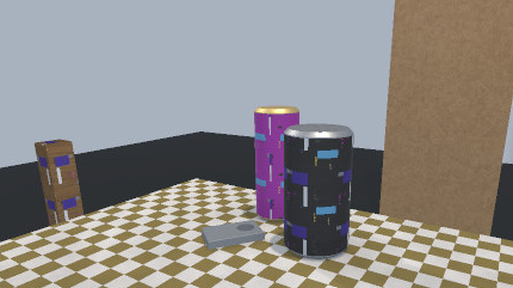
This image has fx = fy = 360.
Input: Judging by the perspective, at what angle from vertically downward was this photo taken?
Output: Around 80°
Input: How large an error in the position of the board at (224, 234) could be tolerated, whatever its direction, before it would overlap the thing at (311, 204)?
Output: Around 2.2 centimetres
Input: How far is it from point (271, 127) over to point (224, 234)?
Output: Around 12.7 centimetres
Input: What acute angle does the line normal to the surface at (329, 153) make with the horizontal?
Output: Around 0°
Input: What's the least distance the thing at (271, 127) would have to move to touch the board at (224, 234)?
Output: Around 1.8 centimetres
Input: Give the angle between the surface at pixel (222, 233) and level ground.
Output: Around 2°
